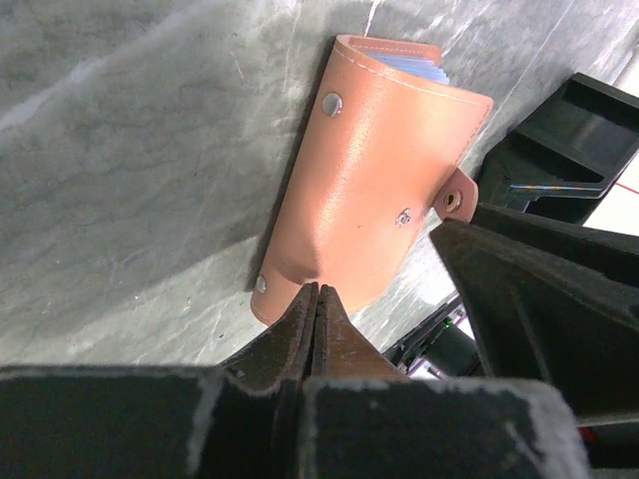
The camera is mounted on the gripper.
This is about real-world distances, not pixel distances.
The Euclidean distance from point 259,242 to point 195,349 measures 2.1in.
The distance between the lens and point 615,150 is 12.1in.
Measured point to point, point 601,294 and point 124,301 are 5.6in apart.
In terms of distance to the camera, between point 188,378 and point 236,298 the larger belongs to point 236,298.
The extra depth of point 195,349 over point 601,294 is 2.0in.
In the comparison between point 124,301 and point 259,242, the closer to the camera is point 124,301.
